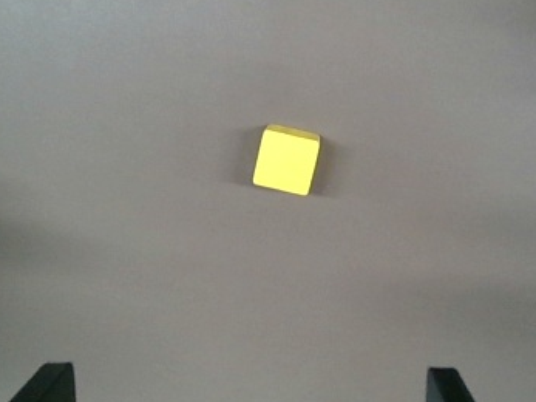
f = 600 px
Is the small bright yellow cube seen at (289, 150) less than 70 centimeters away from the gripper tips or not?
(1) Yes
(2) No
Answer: (1)
